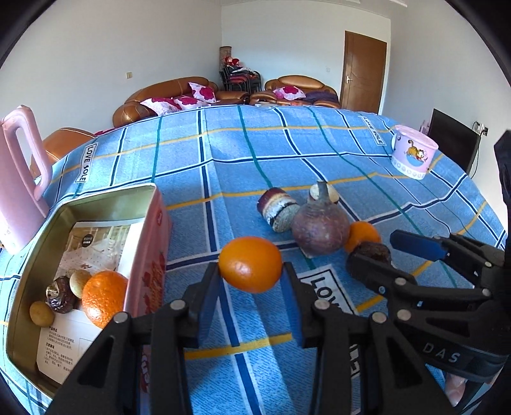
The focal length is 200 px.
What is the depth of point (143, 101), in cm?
175.9
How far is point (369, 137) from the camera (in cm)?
35.0
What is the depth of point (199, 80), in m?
2.57
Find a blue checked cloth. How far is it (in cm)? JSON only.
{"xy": [211, 160], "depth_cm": 26.5}
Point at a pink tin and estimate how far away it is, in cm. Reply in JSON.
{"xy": [407, 162], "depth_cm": 27.1}
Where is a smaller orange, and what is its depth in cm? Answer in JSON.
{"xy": [249, 261], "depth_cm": 10.5}
